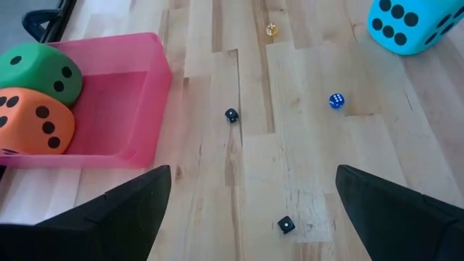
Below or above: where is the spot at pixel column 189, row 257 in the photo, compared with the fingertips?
Below
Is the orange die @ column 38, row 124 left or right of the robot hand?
Left
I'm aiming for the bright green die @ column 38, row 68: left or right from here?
Left
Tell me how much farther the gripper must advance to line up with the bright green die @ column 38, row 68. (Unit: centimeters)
23 centimeters
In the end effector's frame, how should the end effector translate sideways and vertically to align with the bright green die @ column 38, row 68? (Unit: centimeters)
Left 28 centimeters, up 3 centimeters
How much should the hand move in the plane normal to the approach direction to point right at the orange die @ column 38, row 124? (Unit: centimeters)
Left 26 centimeters, down 4 centimeters
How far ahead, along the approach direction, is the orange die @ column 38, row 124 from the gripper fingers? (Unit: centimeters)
19 centimeters
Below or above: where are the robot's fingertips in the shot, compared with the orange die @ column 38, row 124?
Below
